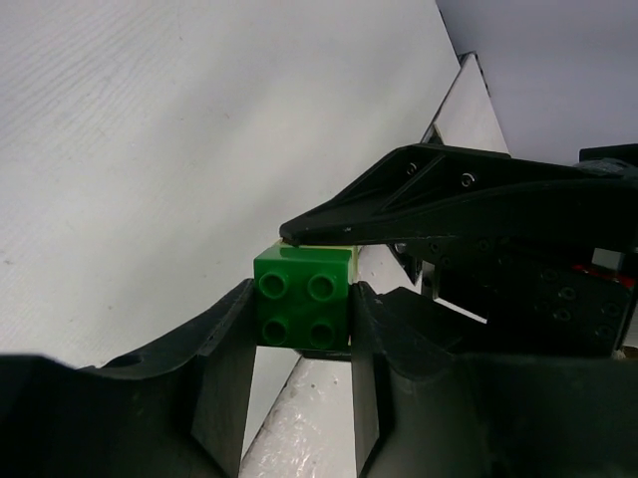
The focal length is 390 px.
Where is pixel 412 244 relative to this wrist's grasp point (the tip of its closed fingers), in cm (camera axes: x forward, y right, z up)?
(5.7, 5.7, 1.7)

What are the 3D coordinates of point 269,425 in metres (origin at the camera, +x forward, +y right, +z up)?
(0.391, -0.046, -0.183)

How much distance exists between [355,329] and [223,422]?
0.132 feet

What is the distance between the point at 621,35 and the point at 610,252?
0.58 meters

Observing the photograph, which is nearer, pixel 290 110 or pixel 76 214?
pixel 76 214

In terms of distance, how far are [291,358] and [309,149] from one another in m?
0.22

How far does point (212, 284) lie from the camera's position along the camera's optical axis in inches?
13.23

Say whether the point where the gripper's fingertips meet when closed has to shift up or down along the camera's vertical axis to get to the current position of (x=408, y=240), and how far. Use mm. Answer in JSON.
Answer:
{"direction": "up", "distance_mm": 19}

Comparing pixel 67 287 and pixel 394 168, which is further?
pixel 67 287

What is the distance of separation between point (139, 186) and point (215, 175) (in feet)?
0.21

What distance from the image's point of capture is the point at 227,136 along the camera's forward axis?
1.106 feet

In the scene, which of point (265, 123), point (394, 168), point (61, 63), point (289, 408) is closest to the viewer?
point (394, 168)

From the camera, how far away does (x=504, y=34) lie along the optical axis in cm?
60.2

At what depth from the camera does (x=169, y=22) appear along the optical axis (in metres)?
0.30

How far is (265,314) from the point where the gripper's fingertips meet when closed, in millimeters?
22

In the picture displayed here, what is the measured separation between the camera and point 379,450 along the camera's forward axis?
0.07 meters

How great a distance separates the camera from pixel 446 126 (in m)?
0.59

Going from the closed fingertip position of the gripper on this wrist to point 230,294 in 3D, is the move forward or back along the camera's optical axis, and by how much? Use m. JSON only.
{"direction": "back", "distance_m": 0.022}

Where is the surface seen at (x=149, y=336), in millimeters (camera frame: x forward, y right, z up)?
(300, -128, -71)

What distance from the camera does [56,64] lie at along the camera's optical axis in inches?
9.73

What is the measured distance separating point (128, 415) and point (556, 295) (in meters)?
0.16

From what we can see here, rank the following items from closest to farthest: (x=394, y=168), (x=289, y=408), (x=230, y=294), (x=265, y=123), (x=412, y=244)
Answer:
(x=230, y=294)
(x=394, y=168)
(x=412, y=244)
(x=265, y=123)
(x=289, y=408)

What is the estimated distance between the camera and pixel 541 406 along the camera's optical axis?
0.103ft

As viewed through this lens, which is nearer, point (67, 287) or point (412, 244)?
point (412, 244)

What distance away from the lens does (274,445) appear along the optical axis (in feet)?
1.30

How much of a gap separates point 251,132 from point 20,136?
174mm

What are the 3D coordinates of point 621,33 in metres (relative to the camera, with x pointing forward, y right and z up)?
(0.531, 0.422, 0.291)
